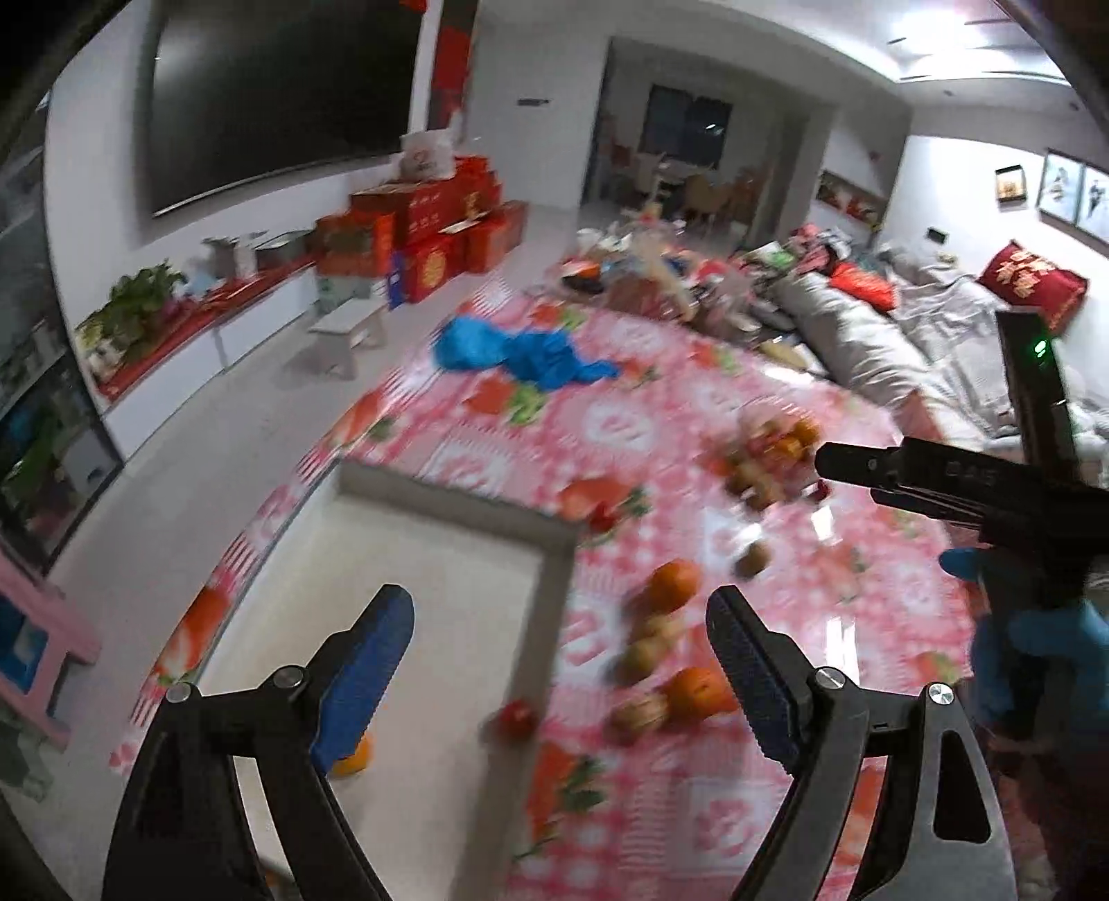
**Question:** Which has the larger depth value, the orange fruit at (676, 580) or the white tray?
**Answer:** orange fruit

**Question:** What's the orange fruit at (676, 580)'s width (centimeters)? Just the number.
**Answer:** 4.4

